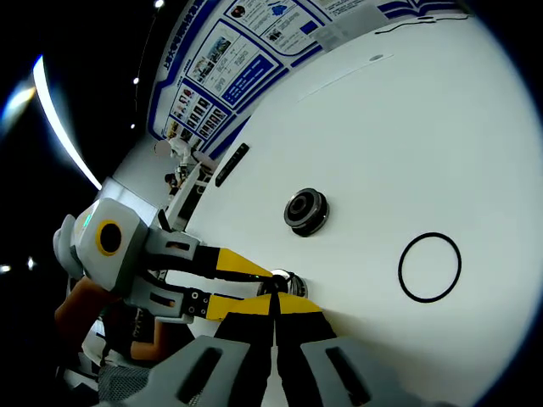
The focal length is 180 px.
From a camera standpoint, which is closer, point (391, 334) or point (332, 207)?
point (391, 334)

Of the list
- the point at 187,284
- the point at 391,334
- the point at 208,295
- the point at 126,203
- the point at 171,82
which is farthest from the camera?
the point at 126,203

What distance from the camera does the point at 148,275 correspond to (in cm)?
12.4

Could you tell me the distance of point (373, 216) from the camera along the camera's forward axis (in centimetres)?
12.2

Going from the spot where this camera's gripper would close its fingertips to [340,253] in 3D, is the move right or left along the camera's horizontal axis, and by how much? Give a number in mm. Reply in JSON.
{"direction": "right", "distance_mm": 46}

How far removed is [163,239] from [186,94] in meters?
3.111

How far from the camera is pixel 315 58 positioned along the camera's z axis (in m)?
1.423

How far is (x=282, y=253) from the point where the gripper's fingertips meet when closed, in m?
0.054

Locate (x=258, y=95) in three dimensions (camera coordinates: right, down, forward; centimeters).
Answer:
(-22.6, -154.9, 206.6)

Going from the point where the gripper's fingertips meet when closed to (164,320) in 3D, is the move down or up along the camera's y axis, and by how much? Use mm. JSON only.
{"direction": "down", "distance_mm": 27}

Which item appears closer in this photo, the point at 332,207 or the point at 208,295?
the point at 208,295

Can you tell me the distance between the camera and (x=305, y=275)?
14.1 cm

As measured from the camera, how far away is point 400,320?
0.228 ft

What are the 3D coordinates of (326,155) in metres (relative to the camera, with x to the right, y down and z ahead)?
(0.063, -0.067, 0.207)

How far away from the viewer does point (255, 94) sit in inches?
81.13

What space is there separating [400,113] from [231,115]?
2.850 m

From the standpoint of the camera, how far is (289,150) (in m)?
0.293

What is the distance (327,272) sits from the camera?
128mm

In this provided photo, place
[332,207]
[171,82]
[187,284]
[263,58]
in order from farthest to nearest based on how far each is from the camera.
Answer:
[171,82] → [263,58] → [187,284] → [332,207]

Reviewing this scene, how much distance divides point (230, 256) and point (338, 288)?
8.7 cm

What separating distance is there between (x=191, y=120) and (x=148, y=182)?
1.827 metres

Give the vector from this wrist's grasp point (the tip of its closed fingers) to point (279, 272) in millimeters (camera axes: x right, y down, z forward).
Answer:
(0, -12, 12)

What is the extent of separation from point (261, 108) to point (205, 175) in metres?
1.488

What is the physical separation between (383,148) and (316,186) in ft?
0.274

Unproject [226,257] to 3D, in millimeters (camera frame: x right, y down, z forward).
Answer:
(-39, 38, 138)

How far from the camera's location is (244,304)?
87mm

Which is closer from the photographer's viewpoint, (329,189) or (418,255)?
(418,255)
